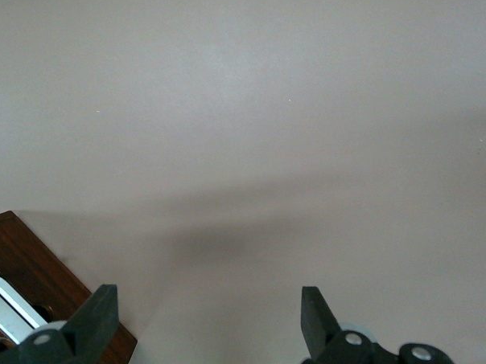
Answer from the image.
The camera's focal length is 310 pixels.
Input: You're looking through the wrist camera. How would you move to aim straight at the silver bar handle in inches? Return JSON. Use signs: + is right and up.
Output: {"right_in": -12.0, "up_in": -6.7}
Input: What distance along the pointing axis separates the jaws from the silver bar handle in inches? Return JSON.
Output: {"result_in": 9.7}
